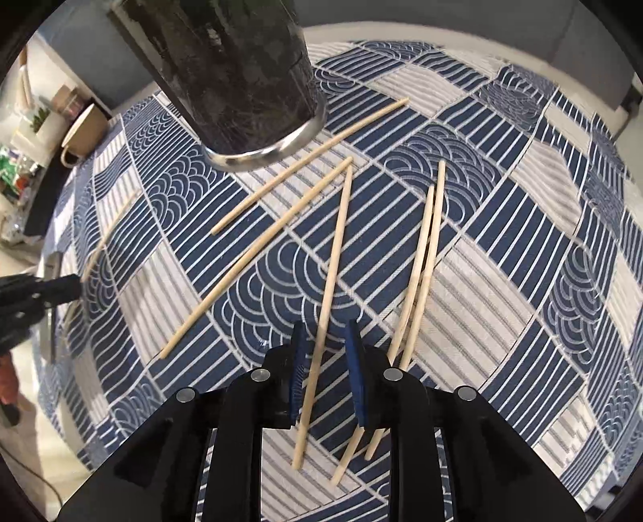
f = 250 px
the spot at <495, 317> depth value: 11.6 cm.
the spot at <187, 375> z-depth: 13.5 cm.
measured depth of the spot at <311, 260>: 14.3 cm.
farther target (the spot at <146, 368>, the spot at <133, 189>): The spot at <133, 189>.
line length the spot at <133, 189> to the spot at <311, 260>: 21.5 cm.
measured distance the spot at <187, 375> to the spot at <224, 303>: 5.8 cm.
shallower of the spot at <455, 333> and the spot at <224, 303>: The spot at <455, 333>.
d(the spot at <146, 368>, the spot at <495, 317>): 23.9 cm.
